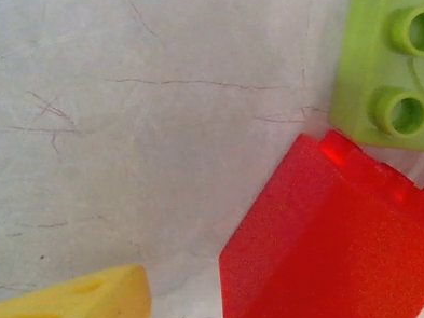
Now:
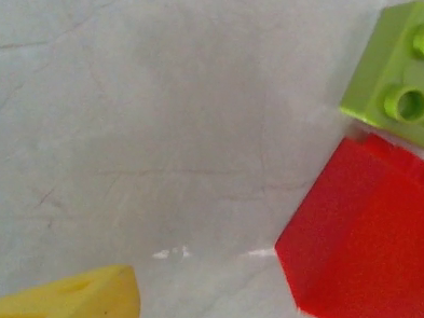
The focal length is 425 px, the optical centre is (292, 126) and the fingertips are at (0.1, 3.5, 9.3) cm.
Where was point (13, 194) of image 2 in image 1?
[10, 100]
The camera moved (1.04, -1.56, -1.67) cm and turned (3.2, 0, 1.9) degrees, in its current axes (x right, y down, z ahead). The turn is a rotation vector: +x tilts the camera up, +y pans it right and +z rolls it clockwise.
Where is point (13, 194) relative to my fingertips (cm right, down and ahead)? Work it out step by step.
In image 1: (10, 100)
Lens distortion: small
Without the rotation = (10, 100) rotated by (-3.2, 0, -1.9) degrees = (10, 133)
Parallax in y = 133 - 194 = -61 px
Pixels from centre = 133 - 126 = 7 px
Depth = (focal length * move down - pixels from centre * move ahead) / parallax = (425 * (-1.56) - 7 * (-1.67)) / (-61) = (-663 - (-11.69)) / (-61) = -651.31 / (-61) = 10.7 cm
Right of the camera = (x - centre x) * depth / focal length = (13 - 292) * 10.7 / 425 = -7.0 cm
Down from the camera = (y - centre y) * depth / focal length = (194 - 126) * 10.7 / 425 = 1.7 cm
From the fingertips = (right, down, depth) - fingertips = (-7.0, 1.7, 10.7) - (0.1, 3.5, 9.3) = (-7.1, -1.8, 1.4) cm
Would the fingertips close on that exact spot? no
